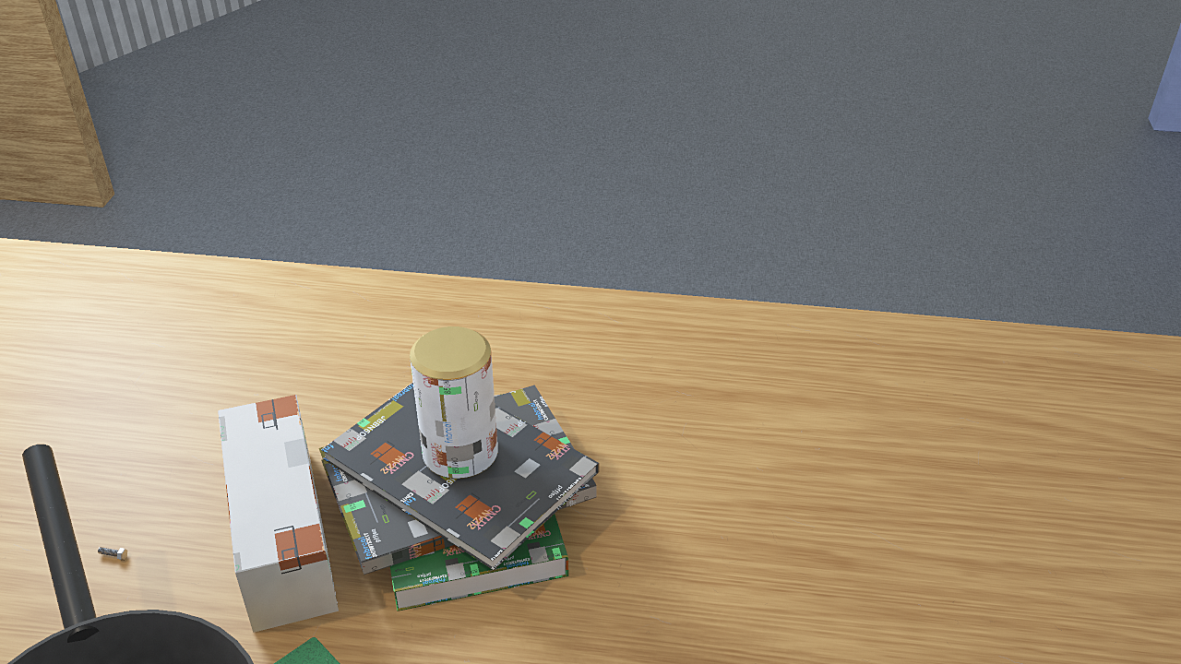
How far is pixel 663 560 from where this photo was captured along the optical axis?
0.988 metres

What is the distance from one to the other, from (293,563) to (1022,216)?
2598 mm

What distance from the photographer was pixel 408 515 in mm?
972

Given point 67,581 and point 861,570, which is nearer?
point 67,581

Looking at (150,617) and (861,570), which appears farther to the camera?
(861,570)

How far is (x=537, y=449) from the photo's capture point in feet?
3.334

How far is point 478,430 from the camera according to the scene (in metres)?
0.957

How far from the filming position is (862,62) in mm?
3753

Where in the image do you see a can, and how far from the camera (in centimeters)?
(455, 401), 92.7 centimeters

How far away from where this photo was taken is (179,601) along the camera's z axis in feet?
3.128

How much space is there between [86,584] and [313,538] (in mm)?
166

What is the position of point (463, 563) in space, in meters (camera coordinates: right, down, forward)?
(-0.105, 0.193, 0.952)

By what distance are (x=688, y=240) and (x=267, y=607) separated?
84.67 inches

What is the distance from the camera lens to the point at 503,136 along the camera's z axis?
11.068 ft

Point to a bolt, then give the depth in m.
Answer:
[113, 552], 0.986 m

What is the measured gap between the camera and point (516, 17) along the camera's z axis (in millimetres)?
4027

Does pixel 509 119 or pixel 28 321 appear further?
pixel 509 119

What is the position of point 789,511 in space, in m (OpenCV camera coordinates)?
(0.179, 0.161, 1.032)

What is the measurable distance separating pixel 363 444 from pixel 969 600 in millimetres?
536
